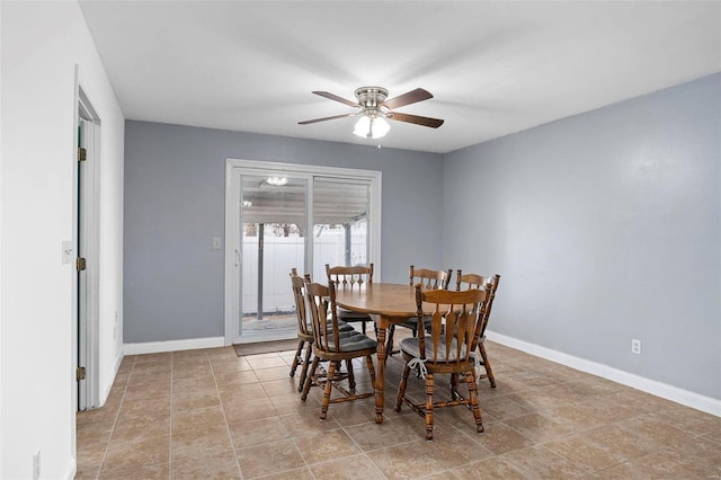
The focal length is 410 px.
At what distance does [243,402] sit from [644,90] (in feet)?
12.5

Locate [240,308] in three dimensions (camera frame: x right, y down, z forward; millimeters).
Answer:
(-1345, 764, 4637)

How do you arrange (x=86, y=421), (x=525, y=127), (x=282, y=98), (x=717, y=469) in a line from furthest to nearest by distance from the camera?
(x=525, y=127) > (x=282, y=98) > (x=86, y=421) > (x=717, y=469)

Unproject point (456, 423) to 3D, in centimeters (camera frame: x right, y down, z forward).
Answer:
(61, 117, 264)

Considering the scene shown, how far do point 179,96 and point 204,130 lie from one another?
0.99 metres

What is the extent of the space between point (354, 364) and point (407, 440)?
1.48 metres

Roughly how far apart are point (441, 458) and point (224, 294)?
3012 mm

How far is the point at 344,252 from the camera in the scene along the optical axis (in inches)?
207

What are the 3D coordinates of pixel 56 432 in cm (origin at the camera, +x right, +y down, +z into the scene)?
(-130, 82, 177)

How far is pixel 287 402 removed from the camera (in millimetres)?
2939

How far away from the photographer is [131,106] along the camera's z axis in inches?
145

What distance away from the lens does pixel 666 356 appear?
3113 mm

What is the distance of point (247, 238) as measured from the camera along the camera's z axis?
4.67m

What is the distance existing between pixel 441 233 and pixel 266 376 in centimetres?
317

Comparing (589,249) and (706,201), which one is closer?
(706,201)

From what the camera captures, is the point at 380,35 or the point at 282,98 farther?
the point at 282,98

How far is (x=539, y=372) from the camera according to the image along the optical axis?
12.0 ft

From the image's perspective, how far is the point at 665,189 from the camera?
3131 mm

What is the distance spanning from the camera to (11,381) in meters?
1.32

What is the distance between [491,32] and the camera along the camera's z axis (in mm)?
2322

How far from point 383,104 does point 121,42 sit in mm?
1688

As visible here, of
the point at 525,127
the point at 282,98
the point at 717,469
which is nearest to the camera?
the point at 717,469
